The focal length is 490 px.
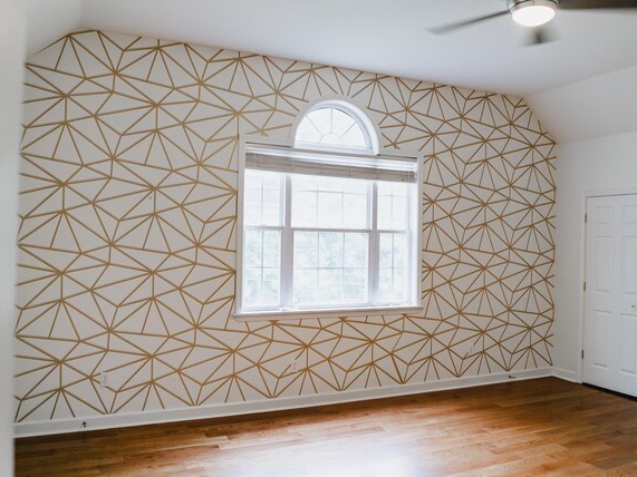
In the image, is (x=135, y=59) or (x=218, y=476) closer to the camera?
(x=218, y=476)

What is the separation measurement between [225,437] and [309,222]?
200cm

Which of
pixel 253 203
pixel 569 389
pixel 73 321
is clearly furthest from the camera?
pixel 569 389

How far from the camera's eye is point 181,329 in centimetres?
406

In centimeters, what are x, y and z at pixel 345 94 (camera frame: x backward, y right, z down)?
(-472, 26, -139)

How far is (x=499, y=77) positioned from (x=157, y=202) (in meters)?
3.48

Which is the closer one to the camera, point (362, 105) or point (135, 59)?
point (135, 59)

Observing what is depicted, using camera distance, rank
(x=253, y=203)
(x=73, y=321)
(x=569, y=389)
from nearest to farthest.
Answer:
(x=73, y=321)
(x=253, y=203)
(x=569, y=389)

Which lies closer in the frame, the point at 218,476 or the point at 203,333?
the point at 218,476

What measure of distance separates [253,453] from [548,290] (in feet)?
13.3

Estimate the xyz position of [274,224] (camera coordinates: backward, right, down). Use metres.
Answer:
(-4.51, -0.40, -0.13)

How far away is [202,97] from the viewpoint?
416 cm

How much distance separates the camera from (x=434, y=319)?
16.8 ft

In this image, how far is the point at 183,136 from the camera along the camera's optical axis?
13.4 feet

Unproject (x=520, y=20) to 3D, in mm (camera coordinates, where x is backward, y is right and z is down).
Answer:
(-2998, 1224, -1323)

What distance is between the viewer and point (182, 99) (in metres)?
4.10

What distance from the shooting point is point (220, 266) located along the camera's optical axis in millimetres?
4197

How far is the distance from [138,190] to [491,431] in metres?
3.45

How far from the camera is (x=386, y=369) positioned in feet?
16.0

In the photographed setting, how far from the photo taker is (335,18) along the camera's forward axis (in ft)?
11.7

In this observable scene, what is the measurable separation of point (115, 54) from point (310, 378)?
3236 mm

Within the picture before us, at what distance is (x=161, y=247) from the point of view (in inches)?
158

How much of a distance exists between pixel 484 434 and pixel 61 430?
3275mm
